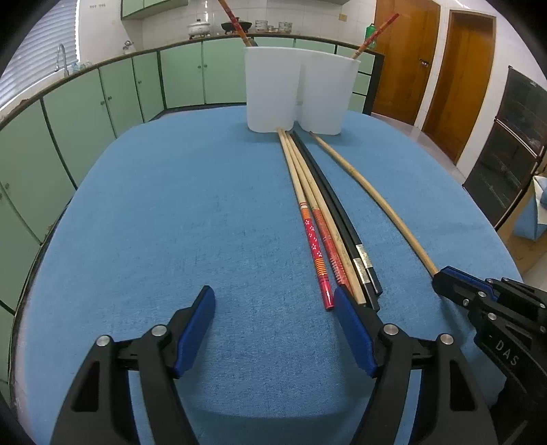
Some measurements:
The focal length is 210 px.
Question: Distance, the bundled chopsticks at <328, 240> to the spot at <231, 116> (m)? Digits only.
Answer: 0.271

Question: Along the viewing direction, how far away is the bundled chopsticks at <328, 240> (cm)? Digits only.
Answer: 14.8

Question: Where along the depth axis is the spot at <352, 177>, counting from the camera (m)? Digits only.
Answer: 0.209

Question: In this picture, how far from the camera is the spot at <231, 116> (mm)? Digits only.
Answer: 303

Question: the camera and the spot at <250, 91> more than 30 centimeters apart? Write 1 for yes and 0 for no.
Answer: 0

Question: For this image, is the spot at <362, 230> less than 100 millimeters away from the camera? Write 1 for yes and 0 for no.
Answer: 0

